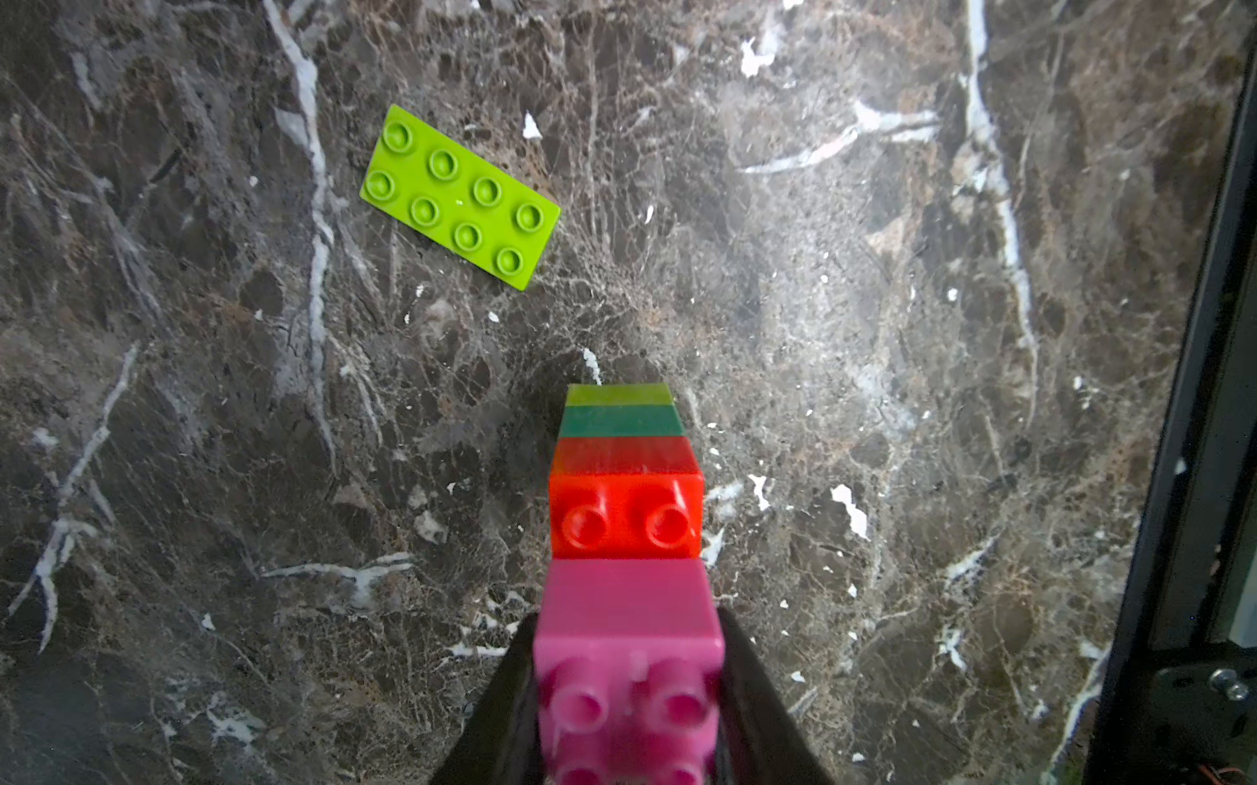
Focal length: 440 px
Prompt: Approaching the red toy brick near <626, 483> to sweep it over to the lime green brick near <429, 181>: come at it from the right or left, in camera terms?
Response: right

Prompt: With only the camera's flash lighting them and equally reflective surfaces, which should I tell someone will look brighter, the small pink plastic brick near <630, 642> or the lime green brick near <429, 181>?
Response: the small pink plastic brick

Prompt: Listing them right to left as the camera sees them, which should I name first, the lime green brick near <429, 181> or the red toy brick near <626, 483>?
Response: the red toy brick

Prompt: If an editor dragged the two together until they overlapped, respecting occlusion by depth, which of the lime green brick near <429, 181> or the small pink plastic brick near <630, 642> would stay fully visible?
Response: the small pink plastic brick

